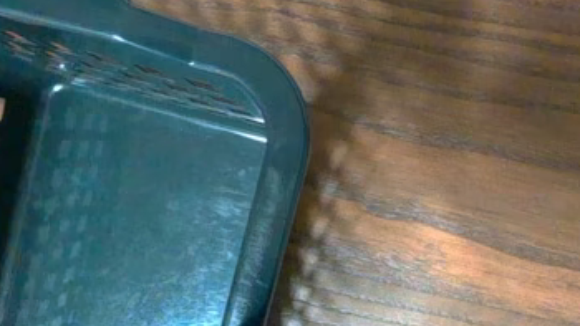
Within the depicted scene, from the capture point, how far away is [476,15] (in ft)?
0.567

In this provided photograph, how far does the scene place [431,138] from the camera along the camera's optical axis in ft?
0.574

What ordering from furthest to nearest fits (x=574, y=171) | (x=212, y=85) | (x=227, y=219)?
(x=227, y=219), (x=574, y=171), (x=212, y=85)

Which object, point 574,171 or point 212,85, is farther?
point 574,171

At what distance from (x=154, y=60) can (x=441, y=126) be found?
10.1cm

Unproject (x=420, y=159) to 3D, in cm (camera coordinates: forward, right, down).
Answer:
(17.6, 4.3, -0.1)

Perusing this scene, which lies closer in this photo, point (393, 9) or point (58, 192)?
point (393, 9)

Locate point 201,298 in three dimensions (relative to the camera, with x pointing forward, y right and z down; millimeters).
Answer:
(187, -31, 48)

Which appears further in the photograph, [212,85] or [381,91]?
[381,91]

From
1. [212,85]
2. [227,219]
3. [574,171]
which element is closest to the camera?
[212,85]

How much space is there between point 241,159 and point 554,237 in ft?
0.345

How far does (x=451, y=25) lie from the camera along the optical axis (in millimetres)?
174

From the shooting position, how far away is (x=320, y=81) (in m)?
0.183

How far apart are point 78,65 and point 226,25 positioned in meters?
0.052

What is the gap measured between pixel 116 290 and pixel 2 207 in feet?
0.168

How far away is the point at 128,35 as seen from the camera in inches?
3.93

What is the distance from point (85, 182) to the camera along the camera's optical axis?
0.647ft

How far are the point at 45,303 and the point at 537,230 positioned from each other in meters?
0.176

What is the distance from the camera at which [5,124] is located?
7.49 inches

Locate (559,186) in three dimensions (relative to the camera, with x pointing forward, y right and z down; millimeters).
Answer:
(166, 85, 7)

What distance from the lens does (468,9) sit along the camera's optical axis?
0.569 ft

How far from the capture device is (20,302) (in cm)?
20.2

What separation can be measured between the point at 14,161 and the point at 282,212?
14.1cm
